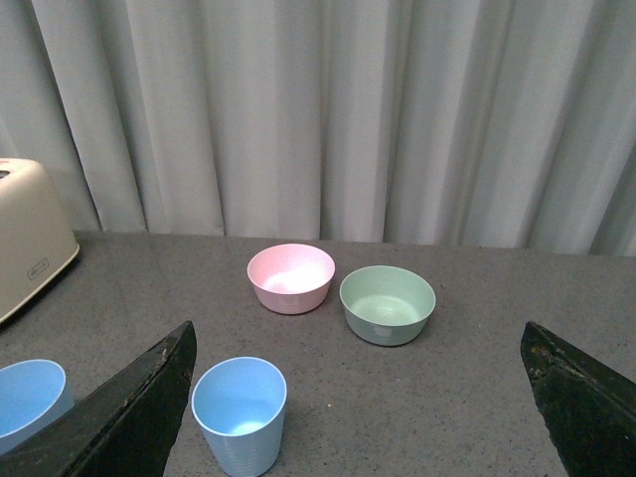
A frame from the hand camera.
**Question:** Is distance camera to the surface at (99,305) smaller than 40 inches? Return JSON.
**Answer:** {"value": true}

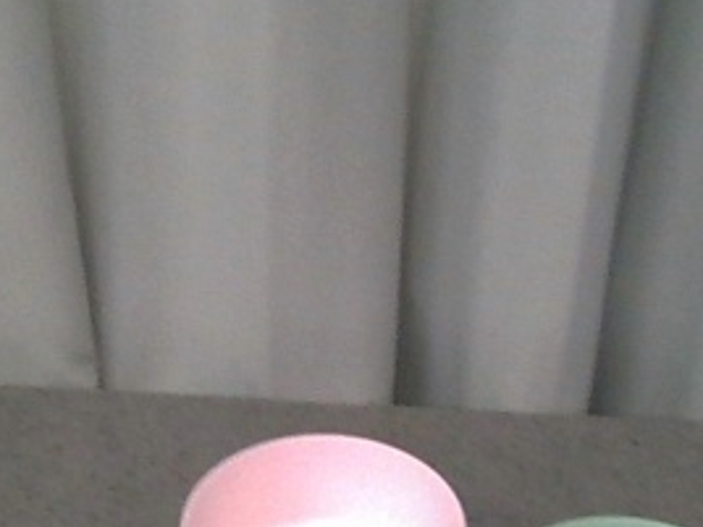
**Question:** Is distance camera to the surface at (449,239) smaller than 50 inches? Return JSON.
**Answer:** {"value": true}

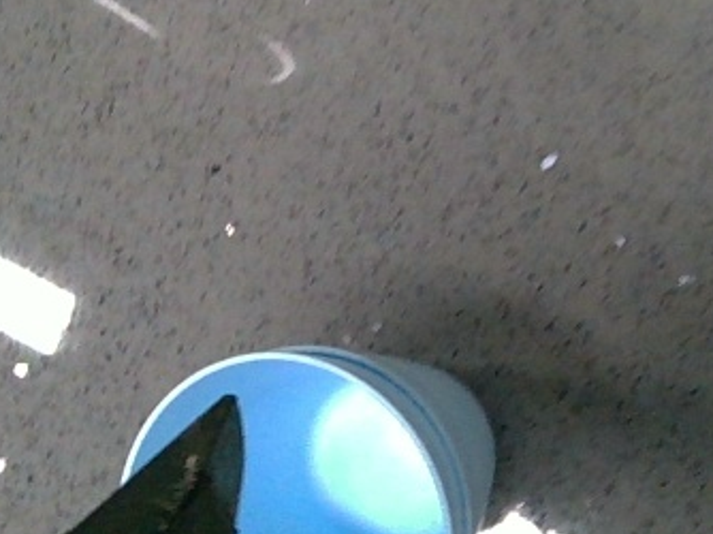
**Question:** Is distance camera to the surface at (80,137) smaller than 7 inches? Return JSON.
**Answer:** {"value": false}

